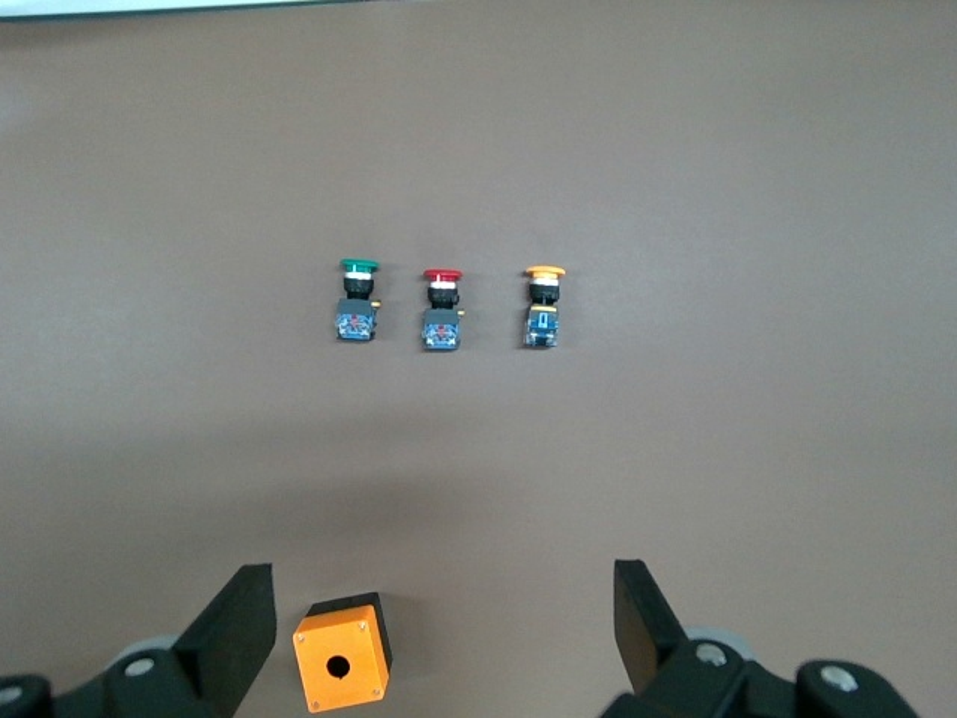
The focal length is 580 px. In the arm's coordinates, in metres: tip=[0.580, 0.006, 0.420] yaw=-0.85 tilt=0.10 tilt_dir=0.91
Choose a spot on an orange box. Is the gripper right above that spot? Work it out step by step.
Orange box: pixel (340, 642)
Going straight down, the gripper lands at: (475, 412)
Gap right in the image ≈ -0.127 m
Gap up in the image ≈ -0.210 m
Image right, in the arm's axes = (cos(yaw), sin(yaw)) = (cos(-0.85), sin(-0.85)) = (0.660, -0.751)
Image up, in the arm's axes = (-sin(yaw), cos(yaw)) = (0.751, 0.660)
Move = gap right × image right + gap up × image up = -0.127 × (0.660, -0.751) + (-0.210) × (0.751, 0.660) = (-0.242, -0.043) m
Goal = tip + move = (0.580, 0.006) + (-0.242, -0.043) = (0.338, -0.037) m
Length of the move = √((-0.242)² + (-0.043)²) = 0.246 m
Lined up (within 0.02 m)? 0.246 ≥ 0.02, so no
